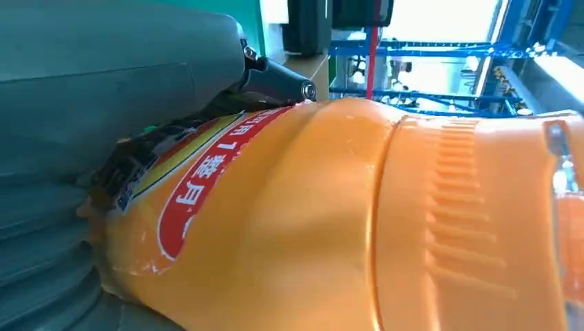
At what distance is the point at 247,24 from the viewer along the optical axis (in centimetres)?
66.0

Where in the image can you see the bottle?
[309,227]
